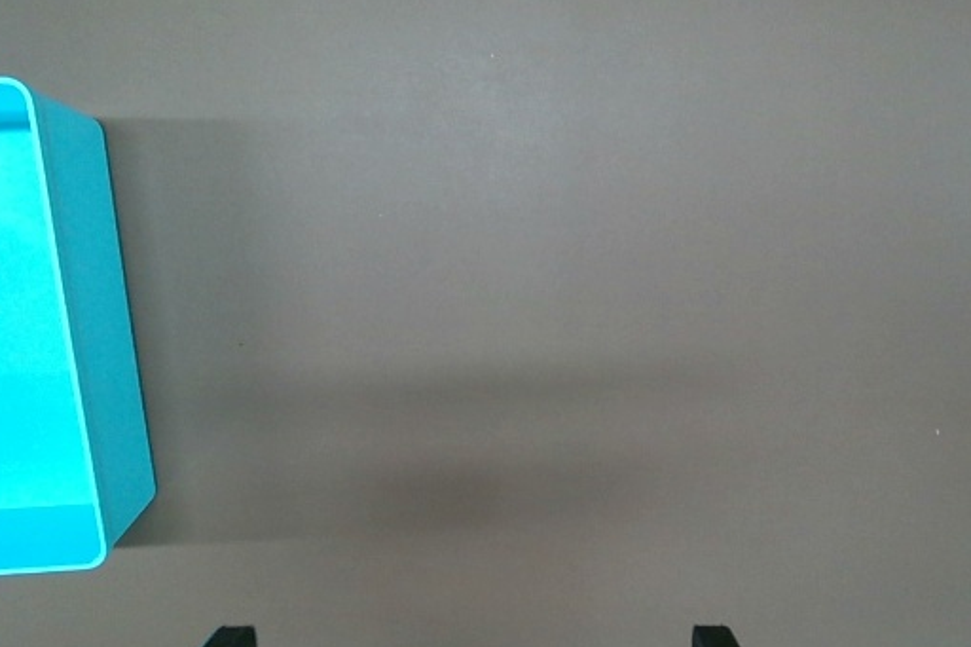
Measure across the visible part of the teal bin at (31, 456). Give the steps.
True size ~ 32.4 cm
Edges: (33, 92), (33, 572)
Apparent size = 572 - 92 = 480 px
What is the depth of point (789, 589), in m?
0.65
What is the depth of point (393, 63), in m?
0.54
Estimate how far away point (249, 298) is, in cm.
57.4
